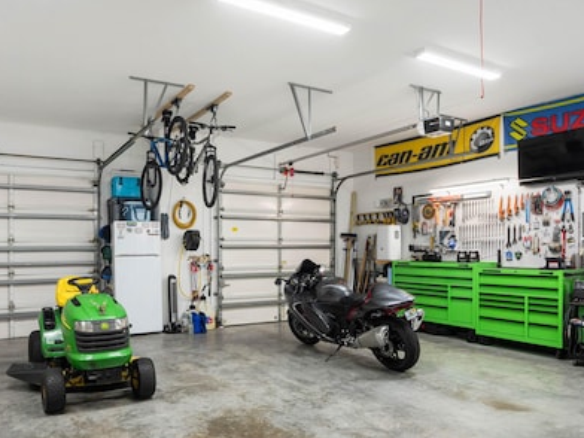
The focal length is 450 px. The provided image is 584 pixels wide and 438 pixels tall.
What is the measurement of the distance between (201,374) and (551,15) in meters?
4.44

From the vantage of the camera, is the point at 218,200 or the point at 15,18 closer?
the point at 15,18

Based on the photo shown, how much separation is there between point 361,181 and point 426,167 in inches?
59.1

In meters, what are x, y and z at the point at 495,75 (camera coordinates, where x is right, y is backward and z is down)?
(2.14, -5.38, -1.54)

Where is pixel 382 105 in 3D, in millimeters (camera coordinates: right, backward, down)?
(1141, -6327, -1498)

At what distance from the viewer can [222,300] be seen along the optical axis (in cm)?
750

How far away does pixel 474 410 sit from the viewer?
3.81 meters

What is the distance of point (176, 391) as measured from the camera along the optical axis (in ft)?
12.9

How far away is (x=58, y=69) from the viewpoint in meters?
4.51

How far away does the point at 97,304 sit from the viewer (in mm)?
3604

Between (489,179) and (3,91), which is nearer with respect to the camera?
(3,91)

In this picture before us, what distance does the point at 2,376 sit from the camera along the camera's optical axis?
13.6 feet

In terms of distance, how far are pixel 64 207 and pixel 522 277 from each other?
6.46 m

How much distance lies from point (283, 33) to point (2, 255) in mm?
5060

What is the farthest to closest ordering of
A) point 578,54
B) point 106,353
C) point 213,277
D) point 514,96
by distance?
point 213,277 > point 514,96 > point 578,54 > point 106,353

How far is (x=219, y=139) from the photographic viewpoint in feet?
25.2

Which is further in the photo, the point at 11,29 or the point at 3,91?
the point at 3,91

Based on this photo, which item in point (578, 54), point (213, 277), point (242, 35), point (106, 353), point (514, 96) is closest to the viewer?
point (106, 353)

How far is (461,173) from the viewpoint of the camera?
752 cm

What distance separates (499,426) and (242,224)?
5.17 meters

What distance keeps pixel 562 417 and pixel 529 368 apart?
163cm

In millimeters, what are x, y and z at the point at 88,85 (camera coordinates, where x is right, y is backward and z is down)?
(-2366, -4989, -1547)

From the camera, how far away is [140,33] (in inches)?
153
